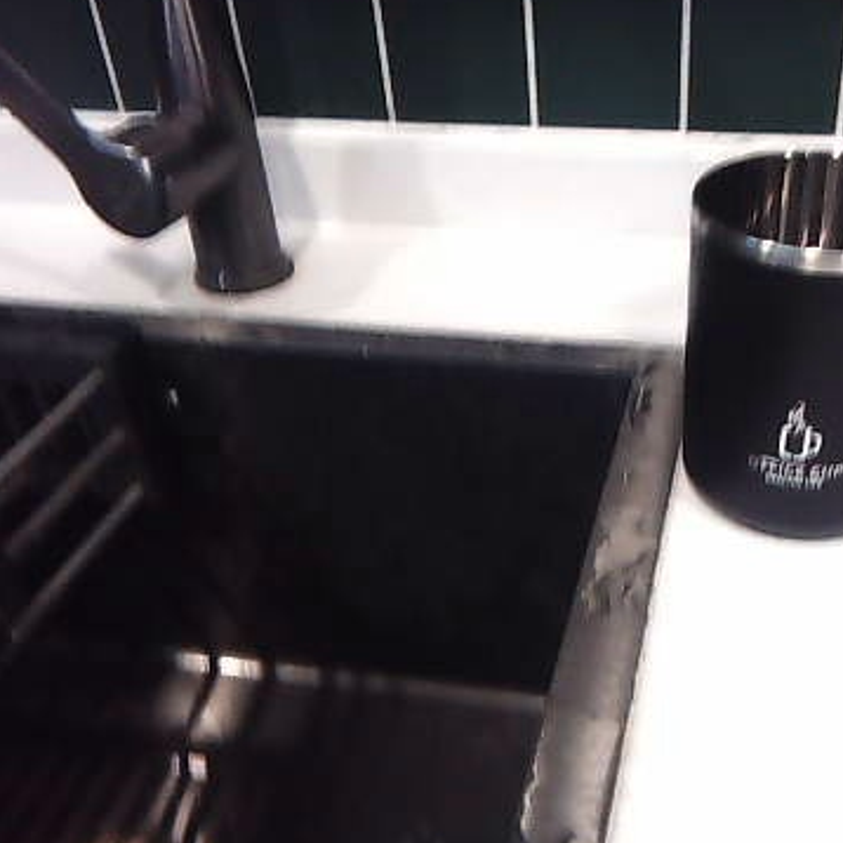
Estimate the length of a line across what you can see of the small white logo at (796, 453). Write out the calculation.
True size ≈ 2.4 cm
Opposite edges: (763, 474), (822, 437)
Apparent size = √((822 − 763)² + (474 − 437)²) = 70 px
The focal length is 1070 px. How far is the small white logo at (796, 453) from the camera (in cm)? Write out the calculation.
Depth = focal length × true size ÷ apparent size = 1070 × 2.4 ÷ 70 = 36.7 cm
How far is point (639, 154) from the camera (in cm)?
54.4
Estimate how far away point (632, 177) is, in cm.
55.0
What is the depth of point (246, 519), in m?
0.538
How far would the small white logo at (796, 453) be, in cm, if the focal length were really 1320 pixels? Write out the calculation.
Depth = focal length × true size ÷ apparent size = 1320 × 2.4 ÷ 70 = 45.3 cm
